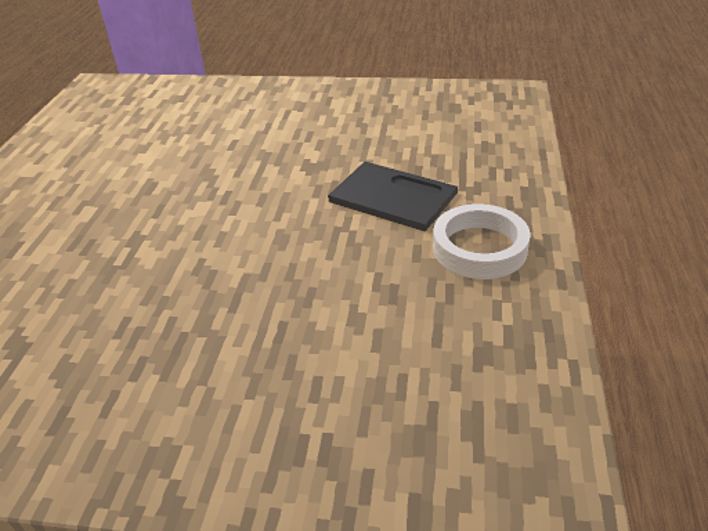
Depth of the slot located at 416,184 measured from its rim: 0.5 centimetres
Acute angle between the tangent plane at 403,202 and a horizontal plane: 0 degrees
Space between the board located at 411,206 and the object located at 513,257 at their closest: 1.5 centimetres
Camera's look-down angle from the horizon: 40 degrees
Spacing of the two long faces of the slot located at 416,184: 2.0 centimetres
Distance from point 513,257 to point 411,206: 14.8 centimetres
